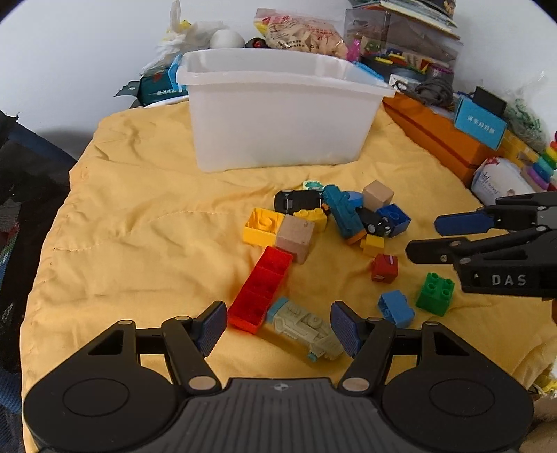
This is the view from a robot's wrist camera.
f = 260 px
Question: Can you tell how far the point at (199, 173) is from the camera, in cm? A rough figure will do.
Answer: 31 centimeters

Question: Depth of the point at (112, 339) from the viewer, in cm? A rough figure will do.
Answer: 8 centimeters

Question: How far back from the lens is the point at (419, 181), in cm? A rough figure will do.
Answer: 35 centimeters

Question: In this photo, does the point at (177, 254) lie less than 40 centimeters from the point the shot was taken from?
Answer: yes

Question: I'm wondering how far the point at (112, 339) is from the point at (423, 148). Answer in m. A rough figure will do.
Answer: 0.54 meters

